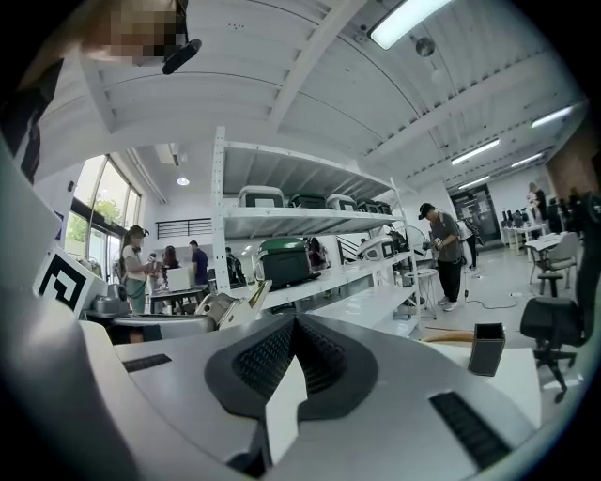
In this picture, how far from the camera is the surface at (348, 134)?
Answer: About 68.7 inches.
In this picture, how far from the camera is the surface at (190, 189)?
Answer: About 190.4 inches.
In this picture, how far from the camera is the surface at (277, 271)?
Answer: About 27.8 inches.
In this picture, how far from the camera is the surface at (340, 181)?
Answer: About 50.1 inches.
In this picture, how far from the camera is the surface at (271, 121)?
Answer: About 51.7 inches.
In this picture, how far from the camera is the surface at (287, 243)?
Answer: About 29.9 inches.
